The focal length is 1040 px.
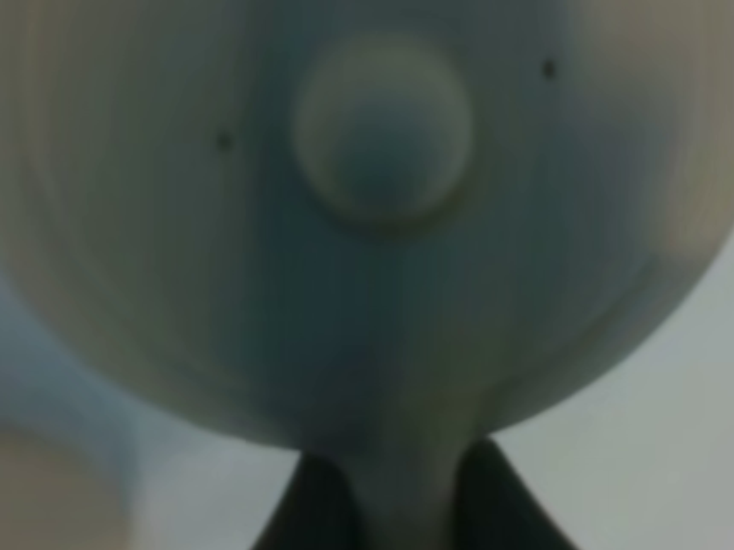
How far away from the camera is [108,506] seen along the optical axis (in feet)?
0.72

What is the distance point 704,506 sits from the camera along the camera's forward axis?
1.222 ft

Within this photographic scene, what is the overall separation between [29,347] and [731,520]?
287 mm

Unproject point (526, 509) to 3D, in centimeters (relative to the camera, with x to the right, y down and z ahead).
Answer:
(1.5, 2.2, 9.9)

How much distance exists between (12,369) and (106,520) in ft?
0.16

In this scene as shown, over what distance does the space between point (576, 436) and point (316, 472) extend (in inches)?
8.25

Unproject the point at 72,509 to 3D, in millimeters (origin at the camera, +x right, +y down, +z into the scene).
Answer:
(-60, 47, 214)

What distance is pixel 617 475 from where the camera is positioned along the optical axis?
33.2 centimetres

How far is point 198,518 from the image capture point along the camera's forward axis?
241 millimetres

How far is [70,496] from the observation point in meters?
0.21

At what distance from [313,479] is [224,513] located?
0.475 feet

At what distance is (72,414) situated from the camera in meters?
0.20

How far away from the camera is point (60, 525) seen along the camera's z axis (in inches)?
8.42

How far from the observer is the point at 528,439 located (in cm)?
28.9
